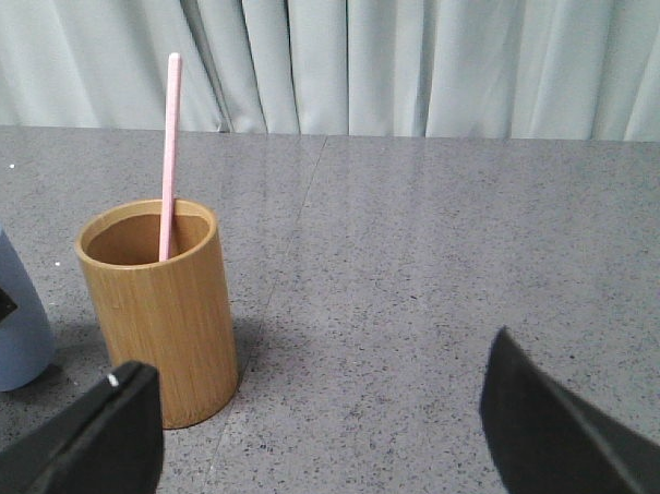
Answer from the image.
Please say if the tan bamboo holder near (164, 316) is on the left or right of the tool. Answer in a sentence.
With respect to the fingers, the tan bamboo holder is located on the left.
What is the projected distance from the fingertips to the tan bamboo holder along the approach direction, in millimetres? No need to be exact. Answer in a sentence.
The approach-axis offset between the TCP and the tan bamboo holder is 175 mm.
